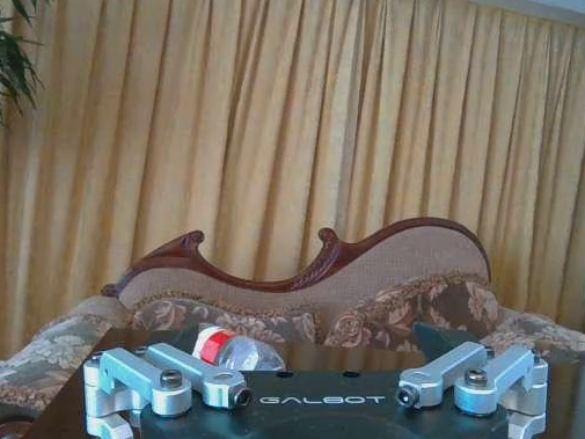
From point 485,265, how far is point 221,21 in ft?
5.874

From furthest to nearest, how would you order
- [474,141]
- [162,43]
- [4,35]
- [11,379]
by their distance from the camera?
[474,141] > [162,43] > [4,35] > [11,379]

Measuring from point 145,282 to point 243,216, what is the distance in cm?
78.3

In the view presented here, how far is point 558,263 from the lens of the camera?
9.294ft

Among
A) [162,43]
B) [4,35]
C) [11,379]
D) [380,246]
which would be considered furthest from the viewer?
[162,43]

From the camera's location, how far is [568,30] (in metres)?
2.808

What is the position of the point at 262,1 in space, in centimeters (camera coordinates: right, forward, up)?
(-16.0, 241.8, 115.1)

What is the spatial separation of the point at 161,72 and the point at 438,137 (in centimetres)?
157.7

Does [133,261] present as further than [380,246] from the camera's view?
Yes

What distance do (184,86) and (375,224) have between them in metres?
1.265

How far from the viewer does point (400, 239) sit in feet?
6.693

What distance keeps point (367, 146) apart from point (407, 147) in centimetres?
24.1

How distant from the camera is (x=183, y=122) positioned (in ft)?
7.785

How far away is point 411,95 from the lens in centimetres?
262.8

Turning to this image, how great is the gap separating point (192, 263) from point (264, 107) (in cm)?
101.5

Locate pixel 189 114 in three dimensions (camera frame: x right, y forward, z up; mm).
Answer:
(-538, 2377, 549)

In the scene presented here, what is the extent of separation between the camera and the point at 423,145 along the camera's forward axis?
8.692 ft

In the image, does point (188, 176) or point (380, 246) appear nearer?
point (380, 246)

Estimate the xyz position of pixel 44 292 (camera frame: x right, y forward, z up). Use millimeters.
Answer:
(-1242, 2250, -366)

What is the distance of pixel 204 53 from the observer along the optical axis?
7.803 ft

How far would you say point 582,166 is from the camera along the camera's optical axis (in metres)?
2.833

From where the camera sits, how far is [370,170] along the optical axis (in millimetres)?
2591

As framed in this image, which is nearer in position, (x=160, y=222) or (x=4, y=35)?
(x=4, y=35)
